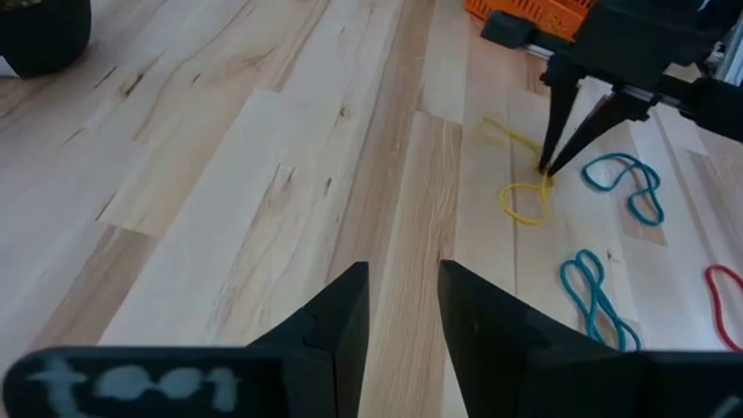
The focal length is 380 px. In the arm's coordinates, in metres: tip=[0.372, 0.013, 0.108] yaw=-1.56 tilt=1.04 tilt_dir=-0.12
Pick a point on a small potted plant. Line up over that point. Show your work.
Small potted plant: pixel (44, 24)
Spot straight below the gripper: (348, 381)
Gap right in the picture ~ -0.211 m
Gap up in the picture ~ 0.185 m
Picture right, in the arm's axes = (cos(yaw), sin(yaw)) = (cos(-1.56), sin(-1.56)) = (0.011, -1.000)
Picture up, in the arm's axes = (-sin(yaw), cos(yaw)) = (1.000, 0.011)
Move = gap right * picture right + gap up * picture up = -0.211 * (0.011, -1.000) + 0.185 * (1.000, 0.011) = (0.183, 0.213) m
New position = tip + move = (0.372, 0.013) + (0.183, 0.213) = (0.555, 0.226) m
Distance to move = sqrt(0.183**2 + 0.213**2) = 0.281 m
Lined up before moving (within 0.02 m)? 0.281 >= 0.02, so no
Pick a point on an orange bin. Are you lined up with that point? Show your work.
Orange bin: pixel (558, 23)
Spot straight below the gripper: (348, 381)
Gap right in the picture ~ 0.199 m
Gap up in the picture ~ 0.350 m
Picture right, in the arm's axes = (cos(yaw), sin(yaw)) = (cos(-1.56), sin(-1.56)) = (0.011, -1.000)
Picture up, in the arm's axes = (-sin(yaw), cos(yaw)) = (1.000, 0.011)
Move = gap right * picture right + gap up * picture up = 0.199 * (0.011, -1.000) + 0.350 * (1.000, 0.011) = (0.352, -0.195) m
New position = tip + move = (0.372, 0.013) + (0.352, -0.195) = (0.724, -0.182) m
Distance to move = sqrt(0.352**2 + (-0.195)**2) = 0.402 m
Lined up (within 0.02 m)? 0.402 >= 0.02, so no
